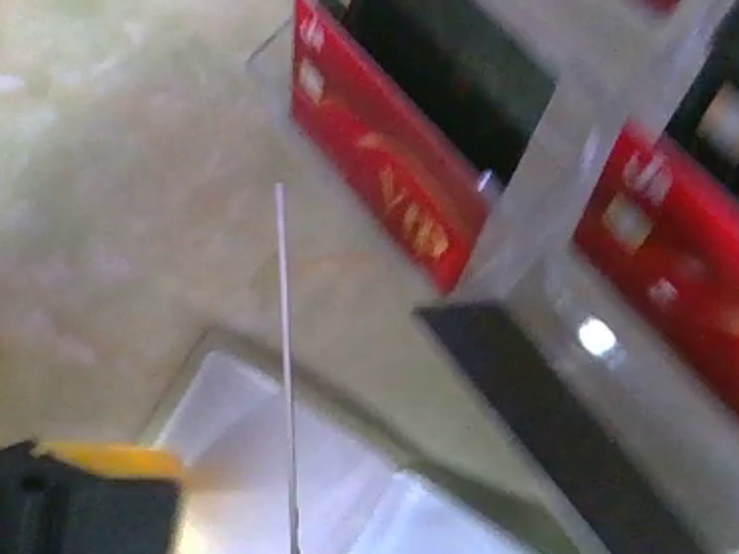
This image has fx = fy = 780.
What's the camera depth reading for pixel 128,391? 252 mm.
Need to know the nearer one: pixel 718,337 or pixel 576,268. Pixel 718,337.
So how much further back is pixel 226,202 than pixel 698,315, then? 90 mm.
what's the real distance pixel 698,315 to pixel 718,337 6 mm.
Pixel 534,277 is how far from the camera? 228 mm.
